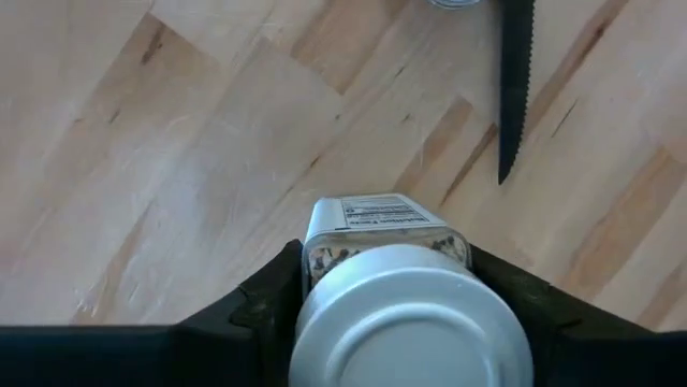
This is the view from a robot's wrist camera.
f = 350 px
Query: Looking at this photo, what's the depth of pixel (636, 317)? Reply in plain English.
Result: As far as I can tell, pixel (636, 317) is 0.196m from the camera.
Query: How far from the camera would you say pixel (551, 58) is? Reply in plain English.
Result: Looking through the camera, pixel (551, 58) is about 0.167m away.
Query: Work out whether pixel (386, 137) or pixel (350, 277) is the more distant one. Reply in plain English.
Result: Seen from the camera, of pixel (386, 137) and pixel (350, 277) the further one is pixel (386, 137).
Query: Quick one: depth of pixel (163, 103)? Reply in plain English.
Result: From the viewpoint of this photo, pixel (163, 103) is 0.148m away.
